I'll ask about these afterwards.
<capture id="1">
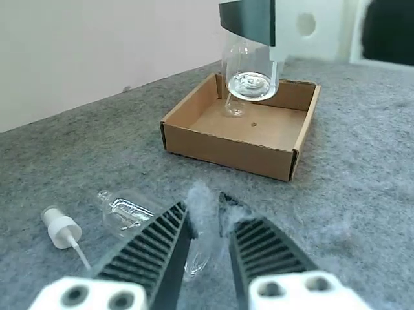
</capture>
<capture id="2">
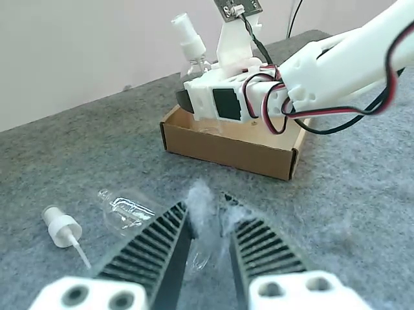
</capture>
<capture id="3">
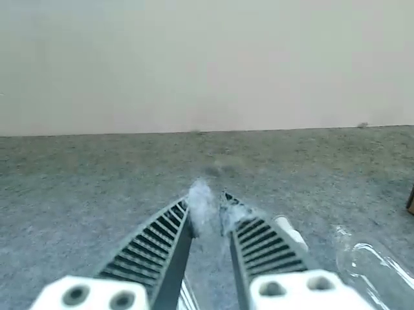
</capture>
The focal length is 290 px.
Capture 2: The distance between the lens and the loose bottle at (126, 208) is 0.28 m.
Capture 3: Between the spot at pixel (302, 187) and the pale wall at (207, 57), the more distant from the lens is the pale wall at (207, 57).
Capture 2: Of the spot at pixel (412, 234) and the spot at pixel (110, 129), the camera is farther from the spot at pixel (110, 129).
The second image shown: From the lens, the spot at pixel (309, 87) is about 0.18 m away.
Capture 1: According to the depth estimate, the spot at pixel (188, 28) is 0.51 m from the camera.
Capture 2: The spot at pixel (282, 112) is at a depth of 0.19 m.
